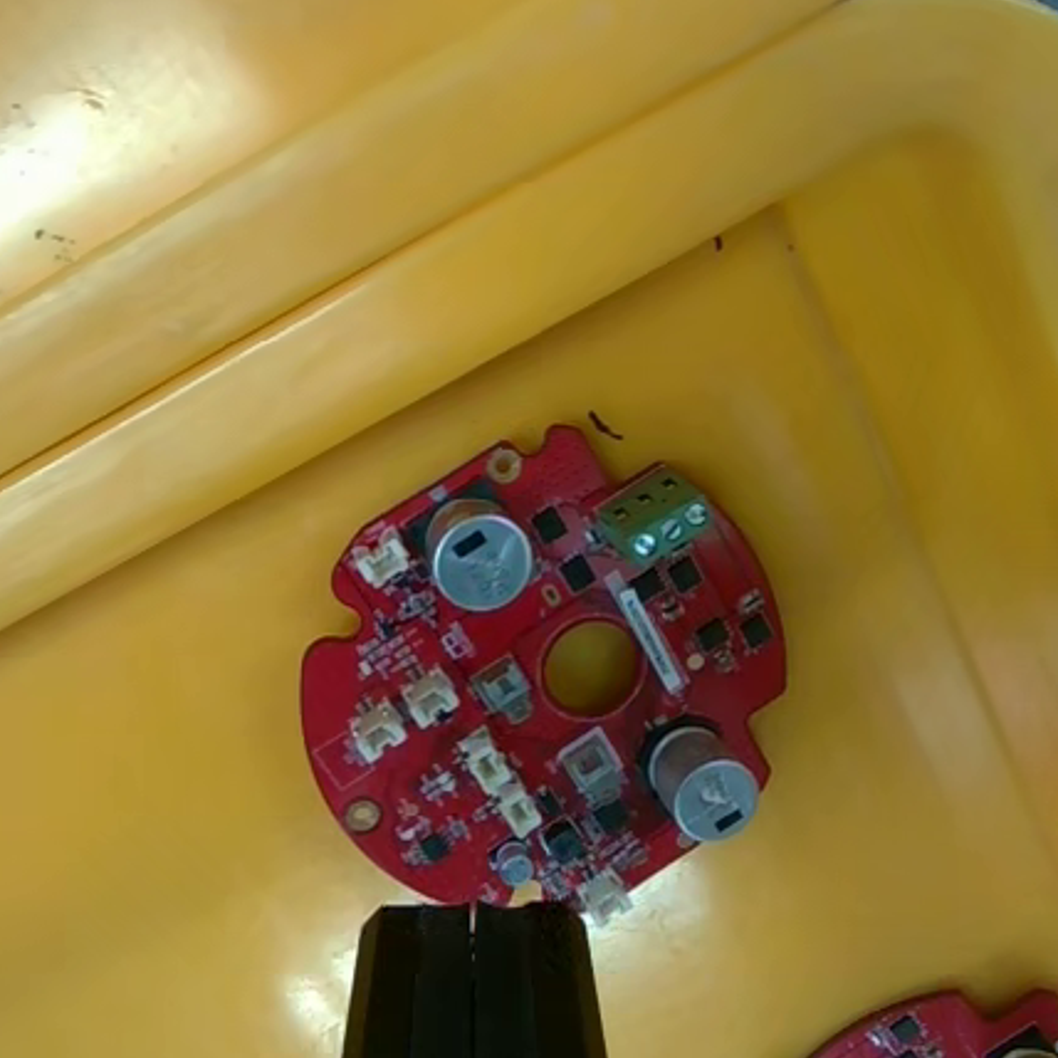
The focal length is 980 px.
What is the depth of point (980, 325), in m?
0.123
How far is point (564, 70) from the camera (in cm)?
9.9
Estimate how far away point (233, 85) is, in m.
0.158
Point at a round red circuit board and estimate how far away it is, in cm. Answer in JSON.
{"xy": [537, 685], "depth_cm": 17.8}
